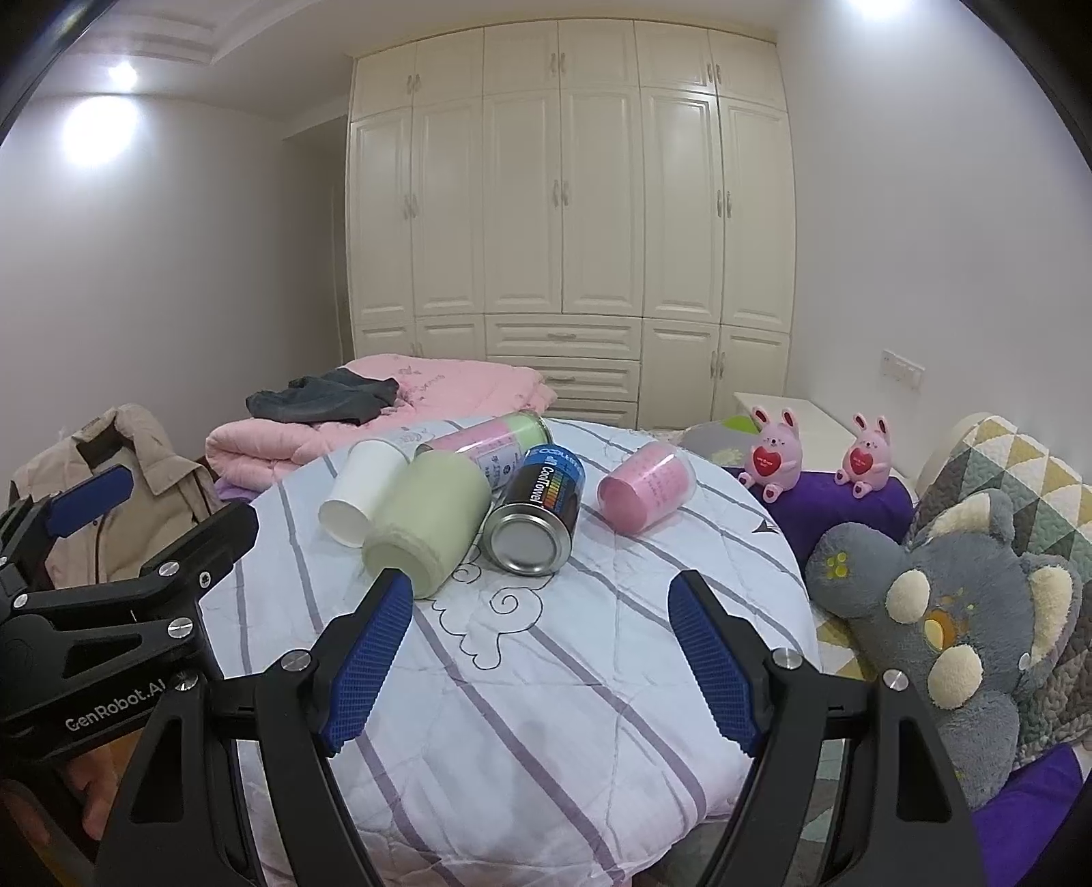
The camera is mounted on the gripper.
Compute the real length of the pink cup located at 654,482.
About 91 millimetres
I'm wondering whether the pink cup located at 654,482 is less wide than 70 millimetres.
Yep
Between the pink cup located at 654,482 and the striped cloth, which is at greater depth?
The pink cup
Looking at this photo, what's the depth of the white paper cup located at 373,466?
About 352 millimetres
